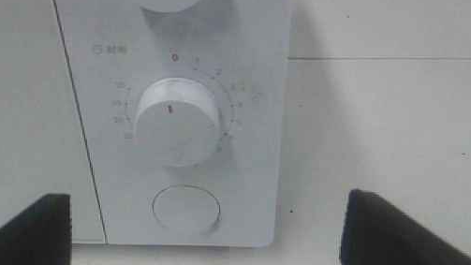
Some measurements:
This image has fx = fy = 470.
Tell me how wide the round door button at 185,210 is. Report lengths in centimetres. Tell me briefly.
The round door button at 185,210 is roughly 3.5 cm across.
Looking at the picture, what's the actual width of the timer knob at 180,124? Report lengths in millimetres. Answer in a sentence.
The width across the timer knob at 180,124 works out to 36 mm.
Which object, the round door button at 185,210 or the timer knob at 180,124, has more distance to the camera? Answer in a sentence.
Between the timer knob at 180,124 and the round door button at 185,210, the one that lies farther from the camera is the round door button.
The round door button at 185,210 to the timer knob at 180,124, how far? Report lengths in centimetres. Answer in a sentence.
The real-world distance between the round door button at 185,210 and the timer knob at 180,124 is approximately 7.0 cm.
